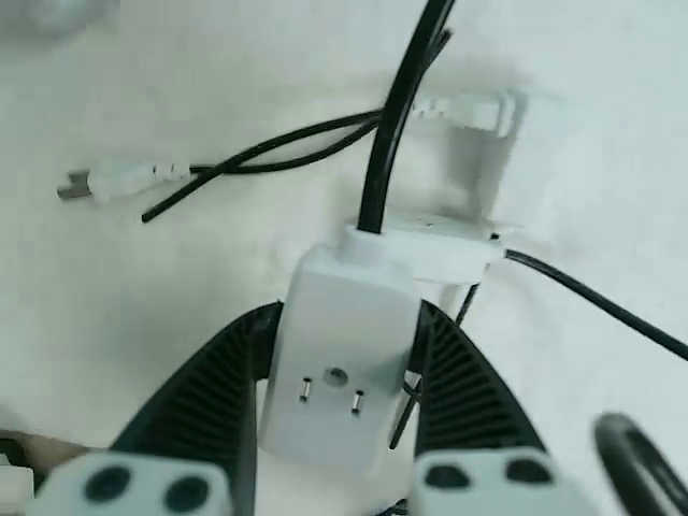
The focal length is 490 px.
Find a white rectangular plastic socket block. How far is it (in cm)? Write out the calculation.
Pixel: (352, 305)
Opposite edges: (313, 464), (370, 234)
Size in pixels = √((370 − 313)² + (464 − 234)²) = 237 px
Real size ≈ 6.3 cm
Distance = focal length × real size ÷ size in pixels = 490 × 6.3 ÷ 237 = 13.0 cm
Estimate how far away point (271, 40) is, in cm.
20.0
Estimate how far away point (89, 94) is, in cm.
21.5
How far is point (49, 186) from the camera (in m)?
0.23
